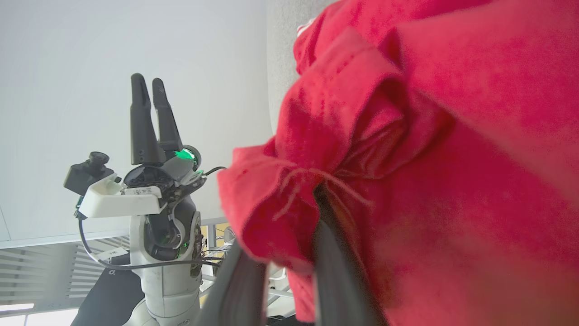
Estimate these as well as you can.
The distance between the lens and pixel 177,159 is 24.8 cm.
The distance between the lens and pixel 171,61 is 62.5 cm.
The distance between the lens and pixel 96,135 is 60.7 cm.
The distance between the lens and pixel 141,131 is 21.2 cm.
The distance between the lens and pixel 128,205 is 21.0 cm.
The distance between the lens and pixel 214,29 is 63.0 cm.
